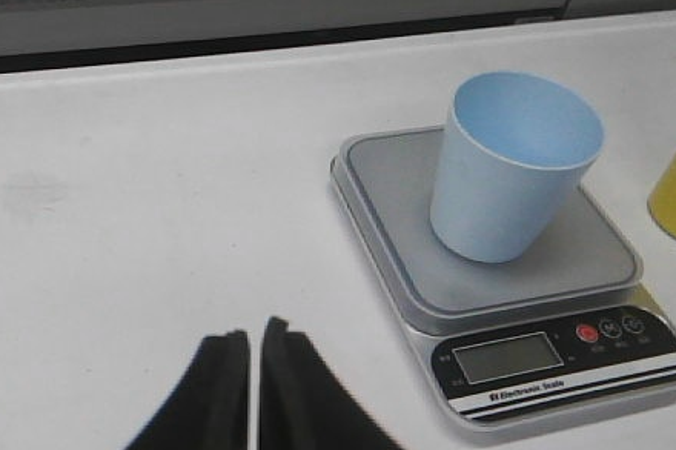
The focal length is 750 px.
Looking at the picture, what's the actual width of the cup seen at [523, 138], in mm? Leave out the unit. 64
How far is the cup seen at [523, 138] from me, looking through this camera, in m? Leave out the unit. 0.413
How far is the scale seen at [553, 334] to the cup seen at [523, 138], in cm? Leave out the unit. 10.6
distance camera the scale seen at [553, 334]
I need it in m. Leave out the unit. 0.404
